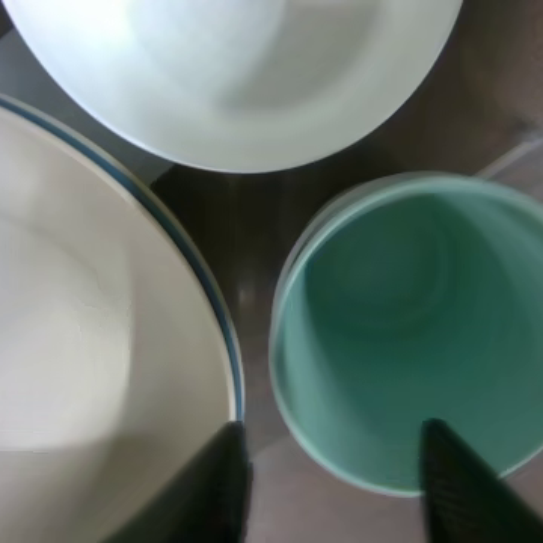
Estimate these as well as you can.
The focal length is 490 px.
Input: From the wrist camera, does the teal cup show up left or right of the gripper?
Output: right
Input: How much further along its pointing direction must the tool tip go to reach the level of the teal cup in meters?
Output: about 0.112m
